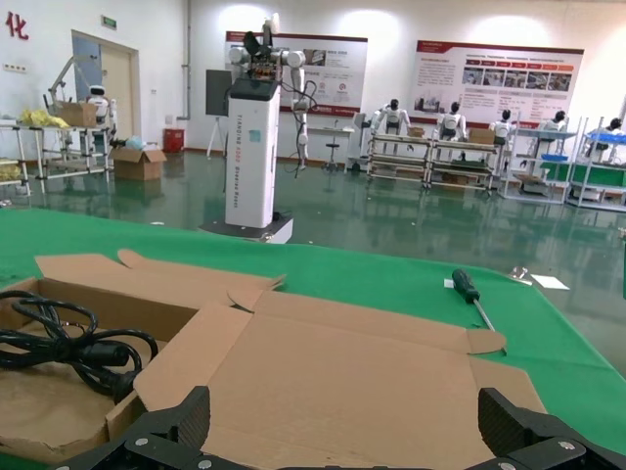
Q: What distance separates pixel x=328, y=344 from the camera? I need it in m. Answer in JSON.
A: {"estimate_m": 0.38}
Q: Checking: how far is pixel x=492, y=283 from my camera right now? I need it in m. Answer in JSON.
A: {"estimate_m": 0.71}
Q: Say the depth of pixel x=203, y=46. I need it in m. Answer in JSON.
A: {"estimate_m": 6.46}
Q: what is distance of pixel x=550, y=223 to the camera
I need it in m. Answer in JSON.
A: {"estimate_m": 4.49}
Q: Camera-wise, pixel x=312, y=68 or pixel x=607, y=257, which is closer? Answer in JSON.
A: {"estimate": "pixel x=607, y=257"}
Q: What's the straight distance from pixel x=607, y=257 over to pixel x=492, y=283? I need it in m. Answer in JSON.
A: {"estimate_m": 3.65}
